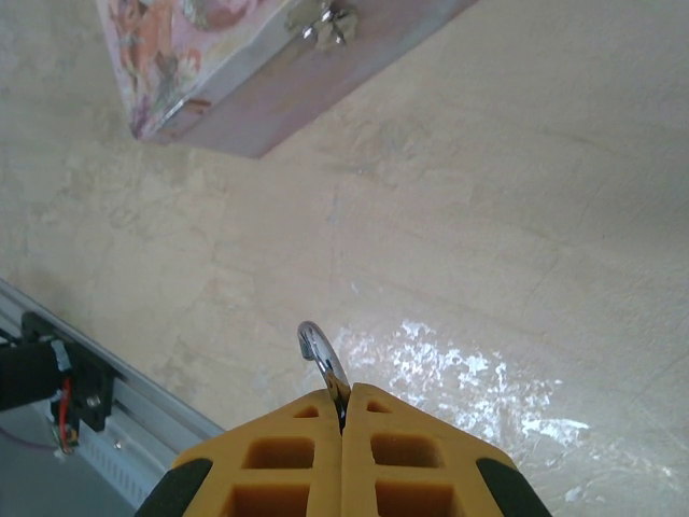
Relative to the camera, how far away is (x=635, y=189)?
0.176 m

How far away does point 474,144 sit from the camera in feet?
0.696

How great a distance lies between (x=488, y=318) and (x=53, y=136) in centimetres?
50.0

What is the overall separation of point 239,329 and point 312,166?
132 mm

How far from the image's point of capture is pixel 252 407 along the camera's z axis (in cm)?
30.9

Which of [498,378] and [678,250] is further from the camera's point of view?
[498,378]

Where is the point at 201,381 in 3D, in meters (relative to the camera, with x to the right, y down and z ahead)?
(-0.113, 0.101, 0.340)

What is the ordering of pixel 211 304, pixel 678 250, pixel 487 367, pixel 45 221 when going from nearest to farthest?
pixel 678 250, pixel 487 367, pixel 211 304, pixel 45 221

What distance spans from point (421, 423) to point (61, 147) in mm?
522

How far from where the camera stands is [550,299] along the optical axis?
0.196 metres

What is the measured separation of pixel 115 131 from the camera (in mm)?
397

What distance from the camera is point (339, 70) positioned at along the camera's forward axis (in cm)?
22.4

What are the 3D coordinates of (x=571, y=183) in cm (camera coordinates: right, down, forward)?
(10.3, -3.2, 18.9)

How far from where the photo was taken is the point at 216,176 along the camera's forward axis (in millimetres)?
320

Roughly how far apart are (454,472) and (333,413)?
0.026 metres

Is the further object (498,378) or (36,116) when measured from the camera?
(36,116)

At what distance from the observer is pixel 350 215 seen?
0.837 feet

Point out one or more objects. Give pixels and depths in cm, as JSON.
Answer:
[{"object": "small metal clasp", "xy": [323, 22], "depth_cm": 17.9}]
